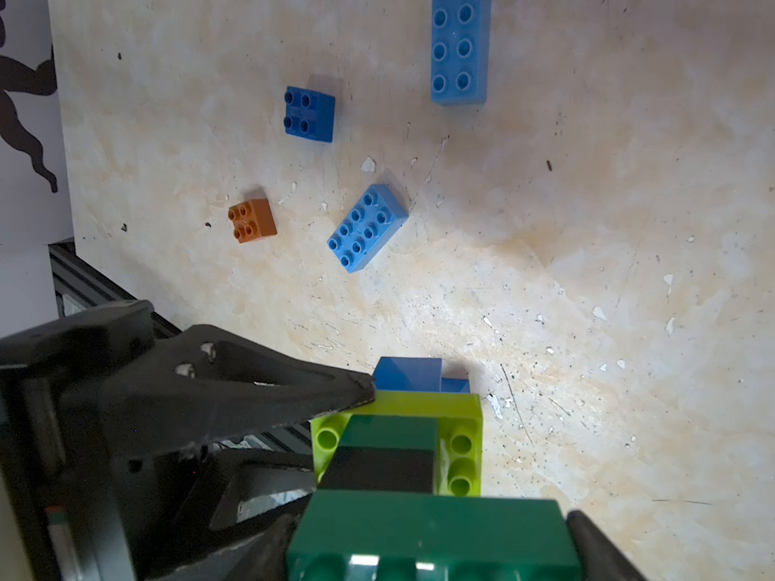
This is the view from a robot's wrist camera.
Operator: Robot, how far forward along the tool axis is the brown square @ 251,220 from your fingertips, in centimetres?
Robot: 27.8 centimetres.
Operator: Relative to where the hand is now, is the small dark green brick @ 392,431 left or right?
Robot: Left.
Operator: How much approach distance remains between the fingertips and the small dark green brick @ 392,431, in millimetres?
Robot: 37 millimetres.
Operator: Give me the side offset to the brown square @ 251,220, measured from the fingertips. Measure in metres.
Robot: Left: 0.163 metres.
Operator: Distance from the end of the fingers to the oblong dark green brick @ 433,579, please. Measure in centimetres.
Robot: 1.4 centimetres.
